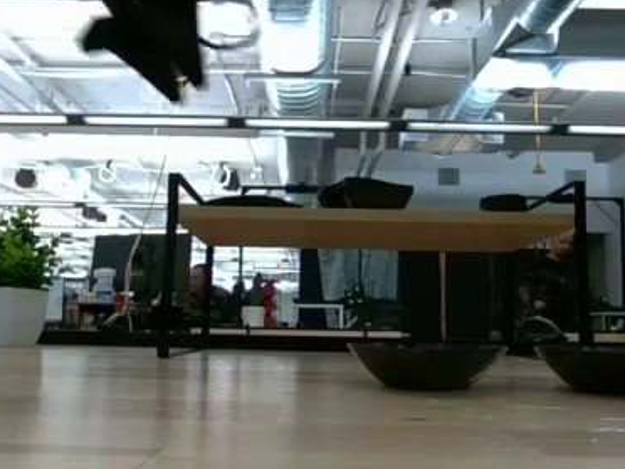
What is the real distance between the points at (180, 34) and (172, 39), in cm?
1.1
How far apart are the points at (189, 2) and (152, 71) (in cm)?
6.7
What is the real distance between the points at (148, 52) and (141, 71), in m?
0.018
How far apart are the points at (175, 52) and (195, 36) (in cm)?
2.4
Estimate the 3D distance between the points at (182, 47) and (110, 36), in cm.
8.7
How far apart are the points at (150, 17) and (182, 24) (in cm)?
2.6
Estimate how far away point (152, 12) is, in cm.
40.2
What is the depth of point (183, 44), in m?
0.423
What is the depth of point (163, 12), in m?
0.407
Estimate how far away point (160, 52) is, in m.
0.470
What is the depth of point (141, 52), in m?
0.460
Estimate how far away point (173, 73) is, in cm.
47.2
